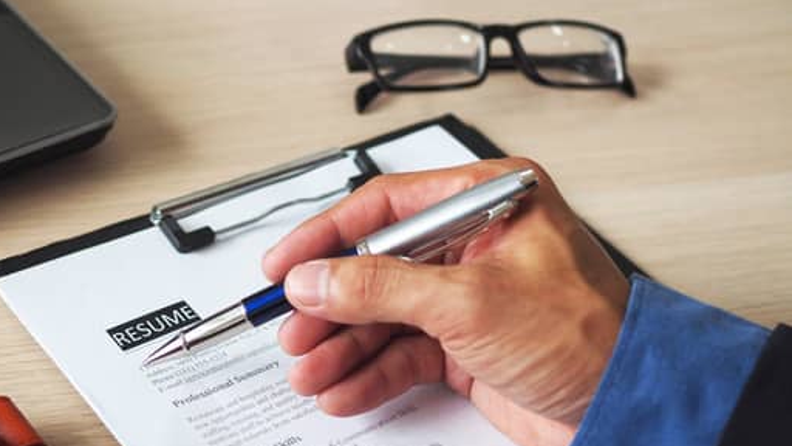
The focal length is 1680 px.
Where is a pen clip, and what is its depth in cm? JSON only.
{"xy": [460, 234], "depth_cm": 56.4}
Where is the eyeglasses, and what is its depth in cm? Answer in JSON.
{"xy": [472, 59], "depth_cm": 72.9}
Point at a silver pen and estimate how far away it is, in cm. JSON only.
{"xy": [384, 240], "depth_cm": 56.3}
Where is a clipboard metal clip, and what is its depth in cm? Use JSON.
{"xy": [246, 186], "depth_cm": 64.8}
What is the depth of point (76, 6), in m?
0.76
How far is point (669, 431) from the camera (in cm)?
53.9
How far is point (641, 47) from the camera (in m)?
0.76
